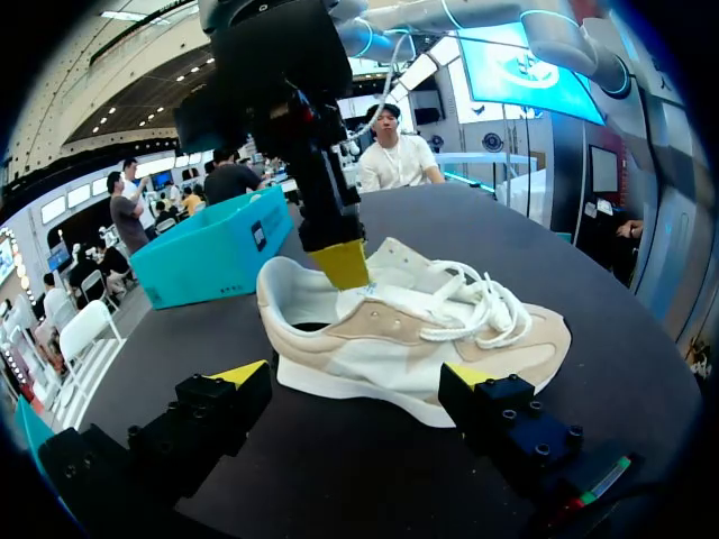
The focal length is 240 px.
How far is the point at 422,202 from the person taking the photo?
2.299 ft

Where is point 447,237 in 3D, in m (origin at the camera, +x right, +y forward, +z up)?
(0.185, 0.457, 0.077)

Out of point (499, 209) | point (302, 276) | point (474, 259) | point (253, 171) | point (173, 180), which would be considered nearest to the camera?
point (302, 276)

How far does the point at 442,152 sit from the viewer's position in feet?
15.816

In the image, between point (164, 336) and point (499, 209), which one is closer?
point (164, 336)

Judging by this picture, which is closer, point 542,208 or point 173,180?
point 542,208

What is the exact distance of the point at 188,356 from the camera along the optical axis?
270 millimetres

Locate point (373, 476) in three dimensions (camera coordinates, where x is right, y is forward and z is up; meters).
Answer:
(0.013, 0.131, -0.152)

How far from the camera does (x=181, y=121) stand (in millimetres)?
86

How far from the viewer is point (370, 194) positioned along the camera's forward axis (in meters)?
0.894

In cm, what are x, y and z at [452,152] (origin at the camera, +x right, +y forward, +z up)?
(212.7, 449.3, 274.5)

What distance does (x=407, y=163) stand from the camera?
1.398 metres

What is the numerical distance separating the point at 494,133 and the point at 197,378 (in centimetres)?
426.9

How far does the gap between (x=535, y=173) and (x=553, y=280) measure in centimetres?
204.8

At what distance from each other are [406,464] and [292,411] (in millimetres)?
115

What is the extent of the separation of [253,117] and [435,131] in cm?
634.9

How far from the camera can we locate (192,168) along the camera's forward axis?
17.657 feet

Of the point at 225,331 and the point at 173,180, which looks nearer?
the point at 225,331

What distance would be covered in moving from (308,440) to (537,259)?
0.431 meters

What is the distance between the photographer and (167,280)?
1.208 feet

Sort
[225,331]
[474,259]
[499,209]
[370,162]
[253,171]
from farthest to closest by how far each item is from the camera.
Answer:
[253,171]
[370,162]
[499,209]
[474,259]
[225,331]

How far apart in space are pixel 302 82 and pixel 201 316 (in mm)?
407

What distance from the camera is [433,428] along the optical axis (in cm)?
15.8
